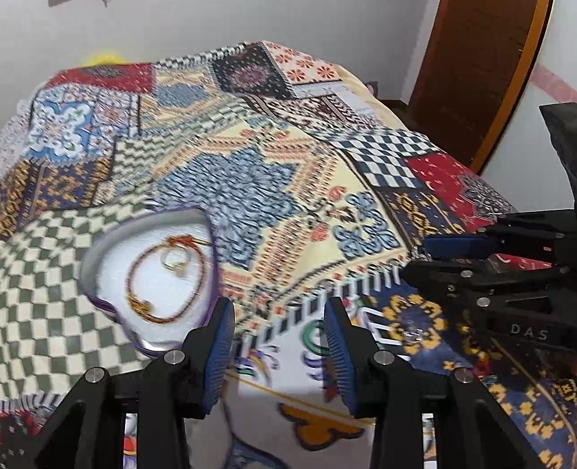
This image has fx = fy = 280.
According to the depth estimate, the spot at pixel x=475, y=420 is 47 millimeters from the camera.
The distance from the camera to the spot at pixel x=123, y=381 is 66 millimeters.
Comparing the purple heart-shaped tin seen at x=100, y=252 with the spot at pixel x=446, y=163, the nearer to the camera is the purple heart-shaped tin seen at x=100, y=252.
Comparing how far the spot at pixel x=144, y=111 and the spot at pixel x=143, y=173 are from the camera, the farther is the spot at pixel x=144, y=111.
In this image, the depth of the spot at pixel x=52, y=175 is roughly 263 millimeters.
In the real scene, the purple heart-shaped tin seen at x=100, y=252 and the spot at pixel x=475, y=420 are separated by 216 millimeters, point to point.
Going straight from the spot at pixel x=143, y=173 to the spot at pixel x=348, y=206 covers 228 millimeters.
